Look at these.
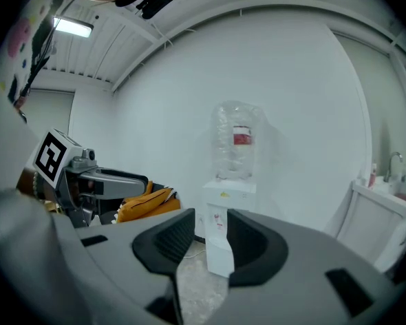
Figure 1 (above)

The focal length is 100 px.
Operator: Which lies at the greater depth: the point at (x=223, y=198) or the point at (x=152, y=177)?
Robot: point at (x=152, y=177)
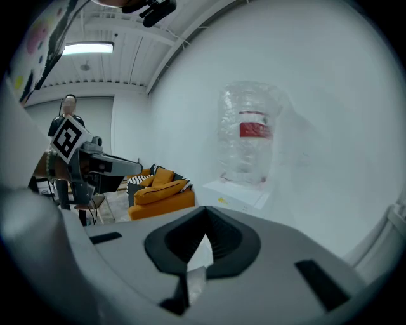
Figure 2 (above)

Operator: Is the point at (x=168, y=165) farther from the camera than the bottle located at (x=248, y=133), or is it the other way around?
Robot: point at (x=168, y=165)
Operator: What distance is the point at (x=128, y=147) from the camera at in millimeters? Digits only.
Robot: 2155
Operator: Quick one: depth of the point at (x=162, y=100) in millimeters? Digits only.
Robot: 1597
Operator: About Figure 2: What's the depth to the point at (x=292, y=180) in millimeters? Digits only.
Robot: 404
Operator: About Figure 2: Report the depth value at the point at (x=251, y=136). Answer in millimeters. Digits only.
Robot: 332
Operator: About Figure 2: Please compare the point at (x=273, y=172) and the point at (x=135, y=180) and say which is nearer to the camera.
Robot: point at (x=273, y=172)
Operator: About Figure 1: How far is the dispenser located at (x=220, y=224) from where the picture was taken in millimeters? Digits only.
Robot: 598
